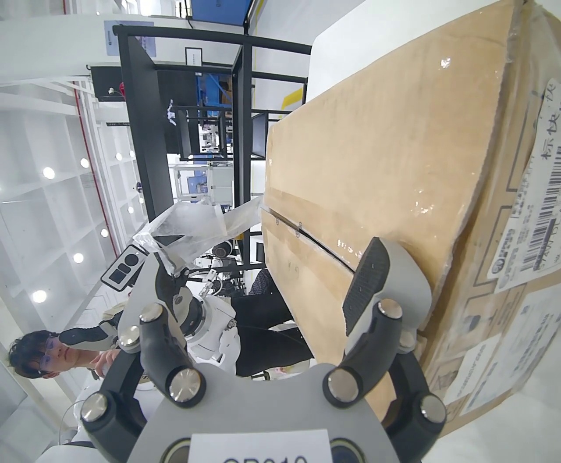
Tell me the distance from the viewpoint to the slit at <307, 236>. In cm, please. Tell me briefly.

Seen from the camera, the slit at <307, 236> lies at a depth of 19.8 cm.

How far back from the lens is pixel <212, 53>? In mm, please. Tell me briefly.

In camera coordinates, pixel <212, 53> has a depth of 2765 mm.

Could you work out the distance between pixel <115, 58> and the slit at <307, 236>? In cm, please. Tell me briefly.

The distance from pixel <115, 58> to the slit at <307, 236> is 435.0 cm.

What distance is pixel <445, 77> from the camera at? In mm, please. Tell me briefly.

Measured from the camera, pixel <445, 77> is 75 mm away.

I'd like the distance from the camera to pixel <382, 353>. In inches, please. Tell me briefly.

Relative to the camera, pixel <382, 353> sits at a depth of 2.5 in.

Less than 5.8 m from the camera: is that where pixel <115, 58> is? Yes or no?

Yes.

